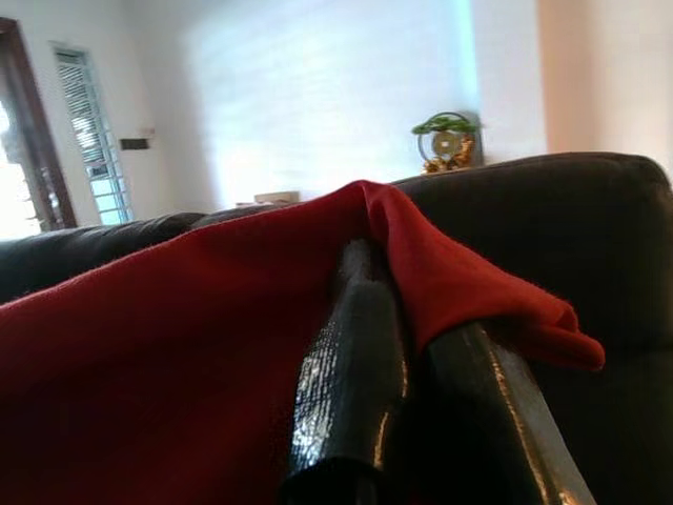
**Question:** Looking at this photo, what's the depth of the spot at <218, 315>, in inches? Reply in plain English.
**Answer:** From the lens, the spot at <218, 315> is about 3.8 inches away.

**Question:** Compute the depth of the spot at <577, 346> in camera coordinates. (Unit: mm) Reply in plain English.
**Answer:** The depth of the spot at <577, 346> is 68 millimeters.

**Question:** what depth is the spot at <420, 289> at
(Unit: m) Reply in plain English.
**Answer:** Relative to the camera, the spot at <420, 289> sits at a depth of 0.067 meters.

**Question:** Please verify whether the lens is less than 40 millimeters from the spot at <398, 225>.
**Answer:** No.

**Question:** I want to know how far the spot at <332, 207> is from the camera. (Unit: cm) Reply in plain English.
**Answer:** The range from the camera to the spot at <332, 207> is 10.0 centimeters.

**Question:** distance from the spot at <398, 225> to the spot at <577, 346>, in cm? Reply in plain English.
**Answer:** As the crow flies, the spot at <398, 225> to the spot at <577, 346> is 3.7 centimeters.

